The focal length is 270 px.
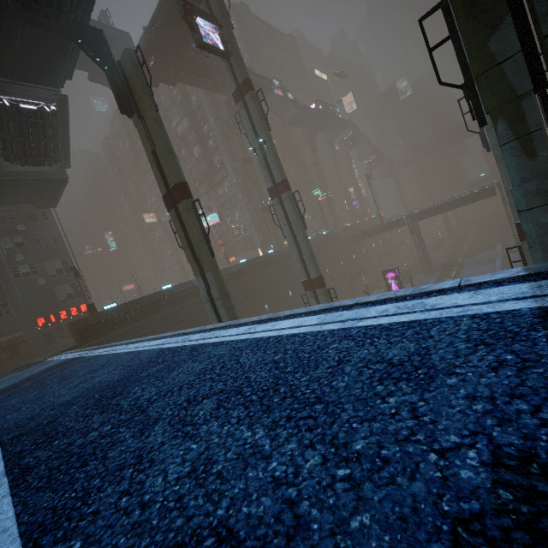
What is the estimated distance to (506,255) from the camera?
48094mm

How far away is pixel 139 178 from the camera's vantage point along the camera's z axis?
7419 cm

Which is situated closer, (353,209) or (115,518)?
(115,518)

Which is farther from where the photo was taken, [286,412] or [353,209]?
[353,209]

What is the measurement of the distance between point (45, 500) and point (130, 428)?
714 mm

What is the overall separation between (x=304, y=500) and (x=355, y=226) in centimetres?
6752

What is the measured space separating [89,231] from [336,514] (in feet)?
307

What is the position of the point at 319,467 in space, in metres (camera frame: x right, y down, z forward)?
(0.22, 0.93, 1.32)

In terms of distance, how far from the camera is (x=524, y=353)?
1.58 m

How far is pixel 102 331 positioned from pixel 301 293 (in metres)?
27.8

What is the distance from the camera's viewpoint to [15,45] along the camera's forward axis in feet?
50.0

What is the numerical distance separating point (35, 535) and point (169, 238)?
7515 centimetres

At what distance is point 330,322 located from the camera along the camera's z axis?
3488mm

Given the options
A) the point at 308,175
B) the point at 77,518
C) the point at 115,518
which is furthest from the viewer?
the point at 308,175

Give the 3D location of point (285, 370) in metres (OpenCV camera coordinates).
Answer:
(0.11, 0.90, 2.57)

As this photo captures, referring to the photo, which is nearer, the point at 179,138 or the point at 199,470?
the point at 199,470

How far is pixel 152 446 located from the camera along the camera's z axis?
2.09 meters

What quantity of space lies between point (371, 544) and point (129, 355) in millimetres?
7215

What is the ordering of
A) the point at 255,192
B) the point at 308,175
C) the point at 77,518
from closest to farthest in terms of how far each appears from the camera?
the point at 77,518
the point at 255,192
the point at 308,175

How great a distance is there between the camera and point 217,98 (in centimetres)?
5416

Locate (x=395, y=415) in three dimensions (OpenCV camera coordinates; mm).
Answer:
(652, 762, 1474)

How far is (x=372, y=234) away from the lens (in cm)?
5494

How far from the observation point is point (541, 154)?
662 cm
